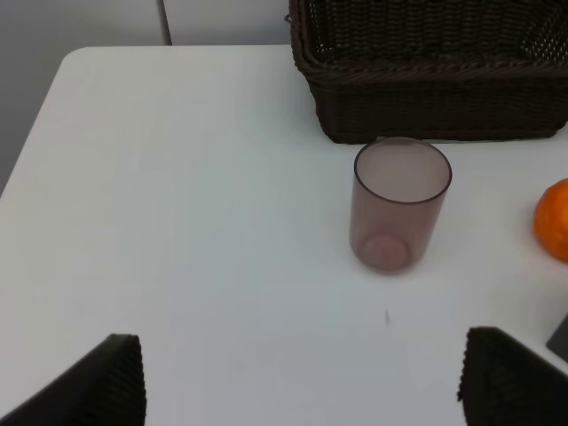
Question: Relative to the gripper's current aim, how far over and up or down is the dark basket seen at (460, 70)?
Answer: Right 14.2 centimetres, up 1.0 centimetres

Question: How far in front of the tool tip does the translucent pink cup seen at (403, 175) sit along the gripper's pointing direction, ignoring sideways offset?
Answer: Around 28.4 centimetres

Question: Left of the end effector or right of it, where's the translucent pink cup seen at (403, 175)?
Answer: Right

